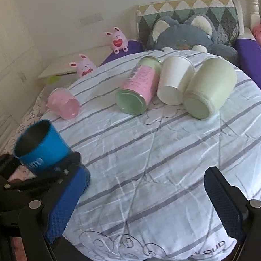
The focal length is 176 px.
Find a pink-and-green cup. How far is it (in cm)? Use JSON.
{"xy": [139, 87], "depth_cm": 31.3}
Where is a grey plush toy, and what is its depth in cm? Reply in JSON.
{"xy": [184, 36], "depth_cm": 85.9}
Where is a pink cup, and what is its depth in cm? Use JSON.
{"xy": [64, 103], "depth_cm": 36.2}
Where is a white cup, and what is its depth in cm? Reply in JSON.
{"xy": [174, 83], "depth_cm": 30.4}
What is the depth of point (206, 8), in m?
0.846
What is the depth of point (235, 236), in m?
0.062
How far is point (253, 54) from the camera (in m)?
0.653
